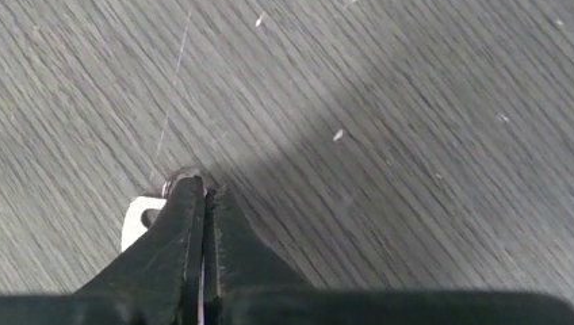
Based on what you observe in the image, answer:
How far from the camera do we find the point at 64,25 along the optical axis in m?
0.16

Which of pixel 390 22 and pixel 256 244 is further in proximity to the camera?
pixel 390 22

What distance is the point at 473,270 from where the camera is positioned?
14.1 centimetres

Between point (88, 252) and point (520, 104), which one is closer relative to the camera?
point (520, 104)

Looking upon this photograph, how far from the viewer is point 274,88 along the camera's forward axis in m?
0.15

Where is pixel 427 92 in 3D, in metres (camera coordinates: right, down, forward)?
(0.032, -0.016, 0.140)

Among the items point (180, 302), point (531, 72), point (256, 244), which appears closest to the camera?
point (180, 302)

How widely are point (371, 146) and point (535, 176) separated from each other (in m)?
0.04

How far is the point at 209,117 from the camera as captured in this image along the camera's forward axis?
151 millimetres

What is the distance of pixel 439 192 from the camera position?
0.464ft

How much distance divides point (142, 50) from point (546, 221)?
0.11 metres

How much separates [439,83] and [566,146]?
0.03 m

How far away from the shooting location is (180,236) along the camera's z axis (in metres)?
0.11

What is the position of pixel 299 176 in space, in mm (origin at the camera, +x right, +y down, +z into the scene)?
(3, 3, 147)

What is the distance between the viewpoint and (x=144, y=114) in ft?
0.51

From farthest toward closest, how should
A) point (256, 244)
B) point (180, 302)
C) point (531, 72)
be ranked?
point (531, 72) > point (256, 244) > point (180, 302)

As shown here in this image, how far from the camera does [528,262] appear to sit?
13.9cm

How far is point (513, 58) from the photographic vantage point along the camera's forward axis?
135mm

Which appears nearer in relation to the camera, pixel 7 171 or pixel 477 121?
pixel 477 121

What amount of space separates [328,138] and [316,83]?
1.4 cm

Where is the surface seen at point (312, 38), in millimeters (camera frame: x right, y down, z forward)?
(6, -30, 144)

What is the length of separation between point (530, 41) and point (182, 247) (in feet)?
0.29

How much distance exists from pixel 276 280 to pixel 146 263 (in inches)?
0.84
